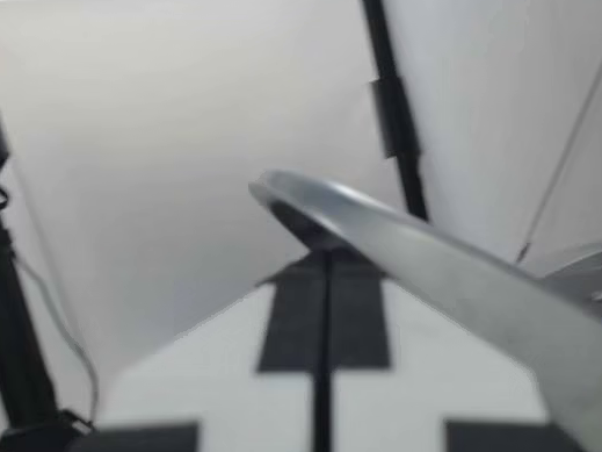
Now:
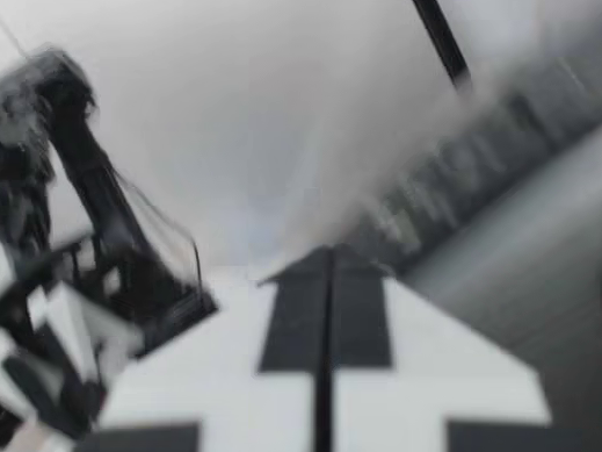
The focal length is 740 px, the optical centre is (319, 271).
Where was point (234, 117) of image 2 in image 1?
[192, 265]
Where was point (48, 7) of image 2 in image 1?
[37, 110]
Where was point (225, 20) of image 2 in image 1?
[210, 170]
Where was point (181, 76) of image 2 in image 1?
[150, 211]
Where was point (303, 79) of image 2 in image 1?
[271, 246]
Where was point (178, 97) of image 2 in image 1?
[140, 230]
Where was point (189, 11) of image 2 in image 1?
[177, 152]
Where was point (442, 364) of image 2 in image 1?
on the gripper
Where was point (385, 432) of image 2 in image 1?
moved
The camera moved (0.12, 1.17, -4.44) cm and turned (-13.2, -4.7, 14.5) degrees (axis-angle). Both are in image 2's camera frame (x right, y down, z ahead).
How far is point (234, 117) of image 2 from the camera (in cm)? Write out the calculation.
In image 1: (192, 265)
Lens distortion: small
With the camera's turn undone = (192, 265) rotated by (13.2, 4.7, -14.5) degrees = (232, 119)
Parallax in x = 232 - 234 = -2 px, too small to triangulate
Estimated depth ≈ 89.0 cm
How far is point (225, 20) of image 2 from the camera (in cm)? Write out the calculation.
In image 1: (210, 170)
Lens distortion: small
With the camera's turn undone = (210, 170) rotated by (13.2, 4.7, -14.5) degrees = (222, 16)
Parallax in y = 16 - 20 = -4 px, too small to triangulate
Estimated depth ≈ 83.1 cm
